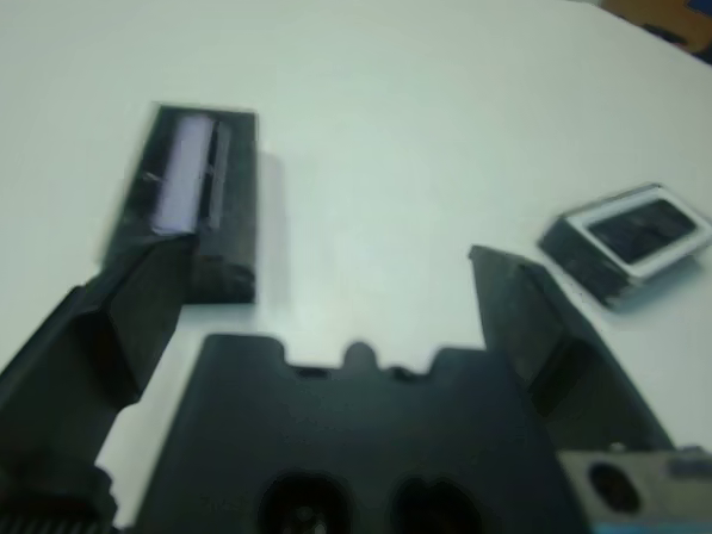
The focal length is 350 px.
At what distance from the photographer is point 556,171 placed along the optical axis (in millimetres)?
288

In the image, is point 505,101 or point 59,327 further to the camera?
point 505,101

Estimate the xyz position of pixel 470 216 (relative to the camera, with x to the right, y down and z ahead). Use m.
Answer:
(0.072, -0.032, 0.228)

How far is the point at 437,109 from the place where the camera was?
31.2 cm

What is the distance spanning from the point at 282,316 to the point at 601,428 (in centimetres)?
11.8

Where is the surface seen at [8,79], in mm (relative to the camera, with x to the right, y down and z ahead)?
(-226, -123, 212)

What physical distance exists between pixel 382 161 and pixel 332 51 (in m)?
0.170

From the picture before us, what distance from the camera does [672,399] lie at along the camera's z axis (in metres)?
0.169

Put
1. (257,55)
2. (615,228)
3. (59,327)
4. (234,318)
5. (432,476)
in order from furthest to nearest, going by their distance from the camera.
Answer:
(257,55)
(615,228)
(234,318)
(59,327)
(432,476)

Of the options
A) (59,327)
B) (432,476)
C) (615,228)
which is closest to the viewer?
(432,476)

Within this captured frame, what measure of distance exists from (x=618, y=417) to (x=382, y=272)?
12.6 centimetres

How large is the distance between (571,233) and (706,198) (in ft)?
0.757

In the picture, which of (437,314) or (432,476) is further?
(437,314)

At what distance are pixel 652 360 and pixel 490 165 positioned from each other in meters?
0.161

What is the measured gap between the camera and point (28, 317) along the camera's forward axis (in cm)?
12.8

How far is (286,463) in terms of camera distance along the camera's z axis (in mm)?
41

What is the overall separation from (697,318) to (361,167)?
0.715 ft

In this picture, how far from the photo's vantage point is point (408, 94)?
31.9 centimetres

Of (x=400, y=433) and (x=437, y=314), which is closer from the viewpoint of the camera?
(x=400, y=433)

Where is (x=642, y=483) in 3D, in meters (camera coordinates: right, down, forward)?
(0.038, 0.029, 0.047)

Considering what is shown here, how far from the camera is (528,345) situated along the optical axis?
0.276ft

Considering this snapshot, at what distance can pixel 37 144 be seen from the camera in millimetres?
184

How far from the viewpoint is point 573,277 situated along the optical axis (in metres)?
0.203
